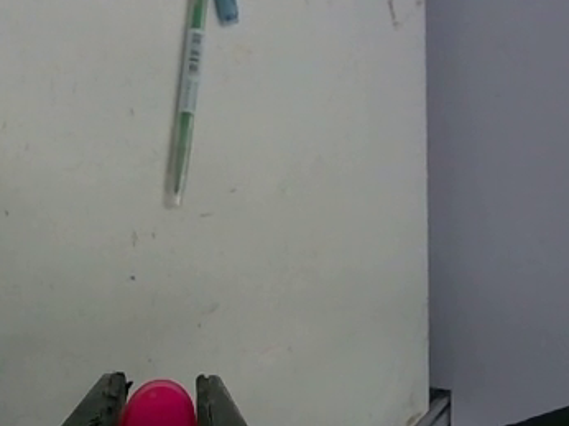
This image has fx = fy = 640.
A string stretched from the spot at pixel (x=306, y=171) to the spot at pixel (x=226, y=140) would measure 10.4 cm.
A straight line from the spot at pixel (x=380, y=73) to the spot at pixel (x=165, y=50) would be 30.2 cm long.
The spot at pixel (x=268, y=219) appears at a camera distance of 44.8 cm.
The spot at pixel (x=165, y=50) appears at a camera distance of 35.4 cm.
